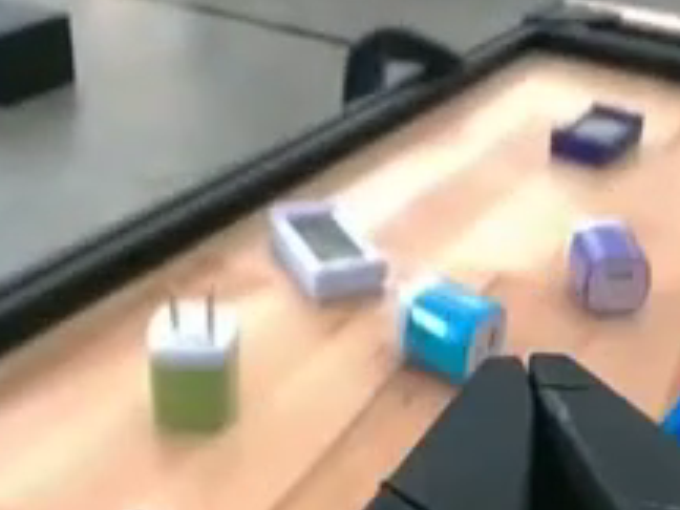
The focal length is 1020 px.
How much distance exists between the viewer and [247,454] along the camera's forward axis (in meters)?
0.355

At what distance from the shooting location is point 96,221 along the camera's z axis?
2.247 metres

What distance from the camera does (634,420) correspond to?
0.280 feet

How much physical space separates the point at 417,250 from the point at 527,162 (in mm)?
128

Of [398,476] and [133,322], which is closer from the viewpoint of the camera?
[398,476]

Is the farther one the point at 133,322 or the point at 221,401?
the point at 133,322

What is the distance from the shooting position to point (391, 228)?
50.3 centimetres

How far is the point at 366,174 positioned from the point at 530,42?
264 millimetres

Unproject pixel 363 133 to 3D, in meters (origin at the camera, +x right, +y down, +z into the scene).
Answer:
(0.015, -0.071, 0.591)

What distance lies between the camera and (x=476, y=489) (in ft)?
0.239

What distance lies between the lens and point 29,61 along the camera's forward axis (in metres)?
2.846

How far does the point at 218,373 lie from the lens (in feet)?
1.171

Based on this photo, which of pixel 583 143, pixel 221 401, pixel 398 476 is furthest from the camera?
pixel 583 143

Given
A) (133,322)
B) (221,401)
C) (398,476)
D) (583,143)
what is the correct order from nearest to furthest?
(398,476) < (221,401) < (133,322) < (583,143)

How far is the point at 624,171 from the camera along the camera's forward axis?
1.883 feet

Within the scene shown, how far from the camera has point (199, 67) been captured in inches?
123.04

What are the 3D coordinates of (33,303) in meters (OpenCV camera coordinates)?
(-0.120, 0.019, 0.415)

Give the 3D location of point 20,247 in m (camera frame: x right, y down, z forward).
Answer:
(-0.644, -0.018, 2.142)

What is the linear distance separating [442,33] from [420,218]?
3124mm

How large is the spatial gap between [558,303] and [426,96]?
0.232 m
